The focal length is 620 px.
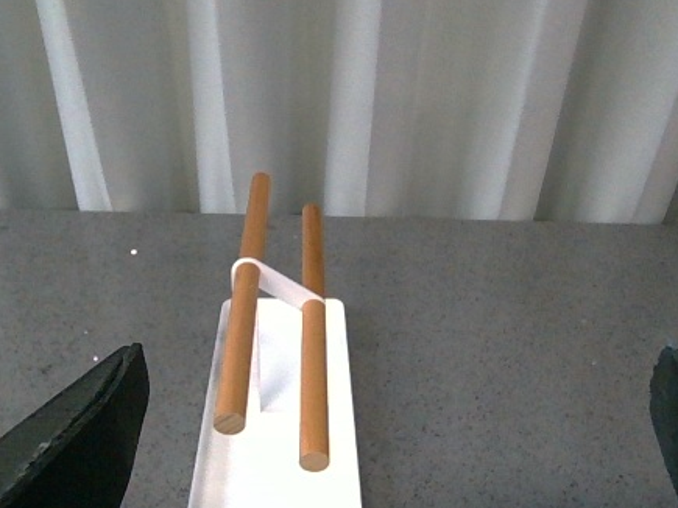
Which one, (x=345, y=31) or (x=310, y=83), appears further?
(x=310, y=83)

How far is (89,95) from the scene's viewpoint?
606mm

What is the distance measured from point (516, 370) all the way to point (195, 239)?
13.89 inches

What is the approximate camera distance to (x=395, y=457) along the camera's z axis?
430mm

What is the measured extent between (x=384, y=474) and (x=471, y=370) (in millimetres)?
131

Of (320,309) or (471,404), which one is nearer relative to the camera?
(320,309)

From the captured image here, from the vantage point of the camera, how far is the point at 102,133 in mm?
636

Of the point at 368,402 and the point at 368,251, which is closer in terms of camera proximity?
the point at 368,402

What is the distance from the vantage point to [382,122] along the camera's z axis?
25.56 inches

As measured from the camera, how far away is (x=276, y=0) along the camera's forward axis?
1.940 ft

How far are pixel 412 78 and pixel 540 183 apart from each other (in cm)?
20.1

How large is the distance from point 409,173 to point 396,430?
1.144ft

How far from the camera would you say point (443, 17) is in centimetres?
61.9

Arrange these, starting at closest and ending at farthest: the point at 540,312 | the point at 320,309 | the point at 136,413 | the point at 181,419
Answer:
the point at 136,413 → the point at 320,309 → the point at 181,419 → the point at 540,312

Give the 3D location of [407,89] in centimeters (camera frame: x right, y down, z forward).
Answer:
(7.1, -17.1, 64.3)

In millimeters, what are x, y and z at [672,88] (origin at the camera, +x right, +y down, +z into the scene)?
(341, -170, 629)

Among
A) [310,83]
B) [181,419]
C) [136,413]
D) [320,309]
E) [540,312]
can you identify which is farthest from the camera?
[310,83]

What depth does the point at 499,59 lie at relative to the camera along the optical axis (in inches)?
24.95

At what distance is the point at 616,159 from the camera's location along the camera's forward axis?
702 millimetres

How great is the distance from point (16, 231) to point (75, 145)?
113 millimetres

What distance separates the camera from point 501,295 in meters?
0.603

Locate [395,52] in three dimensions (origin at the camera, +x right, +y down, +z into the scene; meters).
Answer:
(0.055, -0.199, 0.609)

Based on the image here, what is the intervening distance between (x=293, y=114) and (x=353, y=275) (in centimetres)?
19.1
